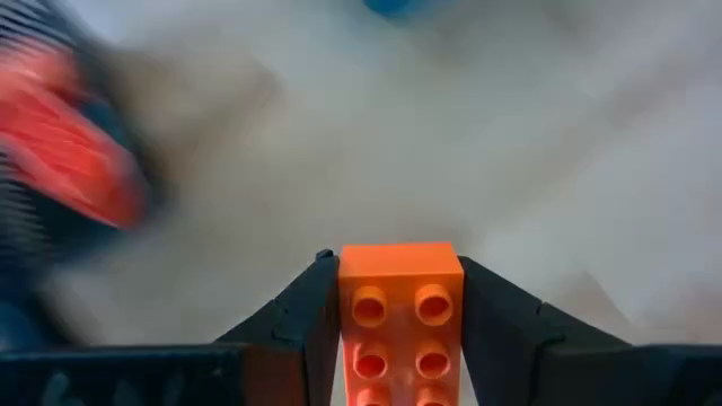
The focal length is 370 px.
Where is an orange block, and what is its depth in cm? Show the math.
Pixel: (399, 280)
Edge pixels: (342, 324), (460, 324)
Span in pixels = 460 - 342 = 118 px
Real span ~ 2.9 cm
Depth = focal length * real span / span in pixels = 370 * 2.9 / 118 = 9.1 cm
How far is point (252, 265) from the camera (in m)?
0.224
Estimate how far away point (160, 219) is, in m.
0.226
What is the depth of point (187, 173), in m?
0.226
